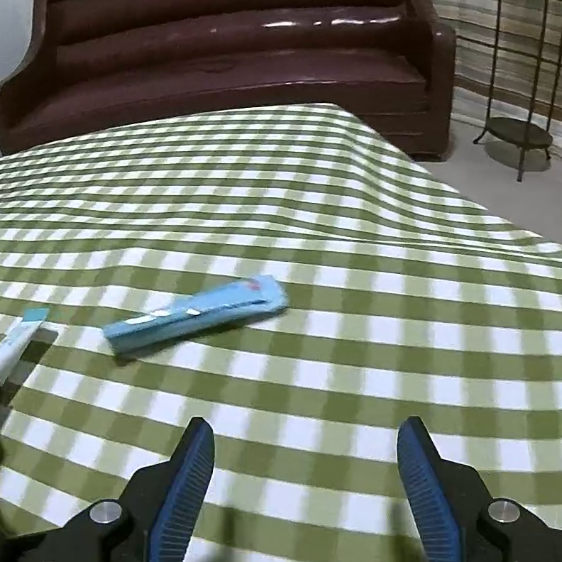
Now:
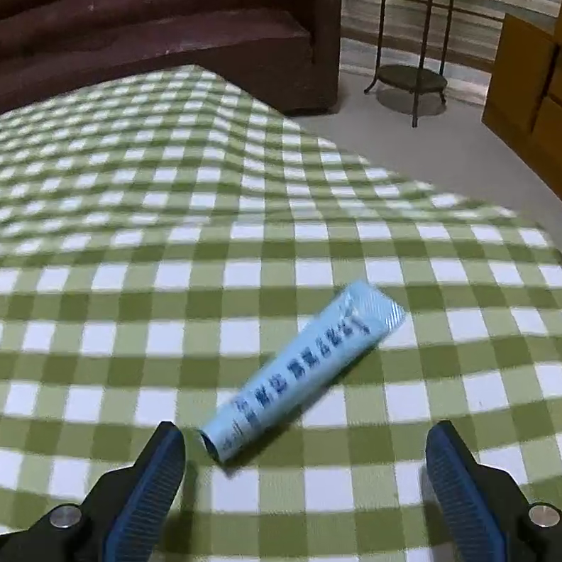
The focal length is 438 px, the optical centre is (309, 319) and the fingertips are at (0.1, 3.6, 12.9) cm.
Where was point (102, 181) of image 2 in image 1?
[255, 194]
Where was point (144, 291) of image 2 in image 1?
[306, 284]
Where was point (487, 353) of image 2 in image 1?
out of view
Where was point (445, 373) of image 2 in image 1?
[541, 377]
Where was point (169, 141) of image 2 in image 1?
[314, 168]
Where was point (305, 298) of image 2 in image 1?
[440, 307]
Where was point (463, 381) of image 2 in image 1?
[554, 384]
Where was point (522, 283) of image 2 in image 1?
out of view
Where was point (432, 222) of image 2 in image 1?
[538, 262]
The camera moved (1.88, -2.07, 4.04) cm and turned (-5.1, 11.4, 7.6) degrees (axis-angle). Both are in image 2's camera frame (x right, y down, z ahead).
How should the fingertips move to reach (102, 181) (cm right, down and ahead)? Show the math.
Match in image 1: (255, 194)
Lens distortion: too large to triangulate
Depth by eye ≈ 24.7 cm
Right of the camera ≈ -13.2 cm
Down from the camera ≈ -8.8 cm
Offset = (right, down, depth) - fingertips = (-13.2, -8.8, 24.7) - (0.1, 3.6, 12.9) = (-13.3, -12.4, 11.8) cm
Between the fingers? no
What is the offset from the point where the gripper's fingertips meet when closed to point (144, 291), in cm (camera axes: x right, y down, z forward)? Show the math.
Match in image 1: (306, 284)
Lens distortion: too large to triangulate
Depth by eye ≈ 16.6 cm
Right of the camera ≈ -6.6 cm
Down from the camera ≈ -1.1 cm
Offset = (right, down, depth) - fingertips = (-6.6, -1.1, 16.6) - (0.1, 3.6, 12.9) = (-6.7, -4.7, 3.7) cm
Between the fingers? no
